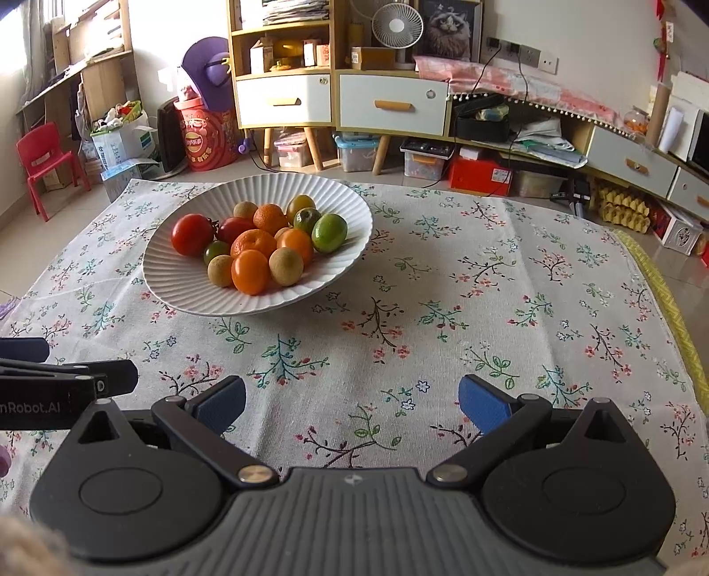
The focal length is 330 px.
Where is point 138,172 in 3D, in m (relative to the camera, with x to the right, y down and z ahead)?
(-0.973, -0.589, 1.189)

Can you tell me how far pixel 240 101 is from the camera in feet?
3.386

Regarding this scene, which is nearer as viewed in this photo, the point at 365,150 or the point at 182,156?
the point at 365,150

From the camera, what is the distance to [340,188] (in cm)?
32.4

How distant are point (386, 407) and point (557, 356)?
0.140 metres

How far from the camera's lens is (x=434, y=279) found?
288 millimetres

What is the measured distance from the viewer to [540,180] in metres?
1.046

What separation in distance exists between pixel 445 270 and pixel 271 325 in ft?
0.533

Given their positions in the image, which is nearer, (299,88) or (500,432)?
(500,432)

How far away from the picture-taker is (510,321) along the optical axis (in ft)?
0.816

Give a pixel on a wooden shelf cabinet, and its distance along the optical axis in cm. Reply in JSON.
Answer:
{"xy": [283, 84], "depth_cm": 96.6}

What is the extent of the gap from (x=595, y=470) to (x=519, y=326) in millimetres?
216

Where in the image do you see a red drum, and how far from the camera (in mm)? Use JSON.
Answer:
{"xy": [208, 137], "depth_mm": 1190}

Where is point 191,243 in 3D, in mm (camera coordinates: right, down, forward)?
(-143, -51, 267)

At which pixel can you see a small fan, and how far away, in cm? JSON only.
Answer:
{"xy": [397, 26], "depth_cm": 84.5}

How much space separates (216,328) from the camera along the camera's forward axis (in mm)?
254

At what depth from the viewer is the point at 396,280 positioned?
290 mm

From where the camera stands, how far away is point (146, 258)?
25.3 centimetres

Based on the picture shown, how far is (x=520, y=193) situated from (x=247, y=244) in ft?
3.866

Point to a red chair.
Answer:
(46, 166)

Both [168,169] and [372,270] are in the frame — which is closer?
[372,270]
